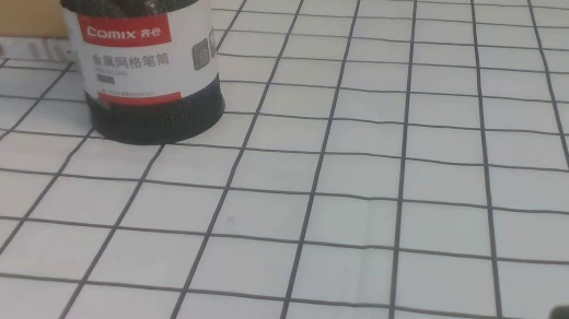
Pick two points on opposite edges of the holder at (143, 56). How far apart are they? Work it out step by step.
True size ≈ 7.6 cm
Edge pixels: (74, 53), (213, 40)
Size in the image = √((213 − 74)² + (53 − 40)²) = 140 px
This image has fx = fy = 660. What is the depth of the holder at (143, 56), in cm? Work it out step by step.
Depth = focal length × true size / size in the image = 660 × 7.6 / 140 = 35.8 cm
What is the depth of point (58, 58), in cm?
47.0
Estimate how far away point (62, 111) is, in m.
0.422
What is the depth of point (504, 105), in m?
0.432
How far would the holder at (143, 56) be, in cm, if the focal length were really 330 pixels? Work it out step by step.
Depth = focal length × true size / size in the image = 330 × 7.6 / 140 = 17.9 cm
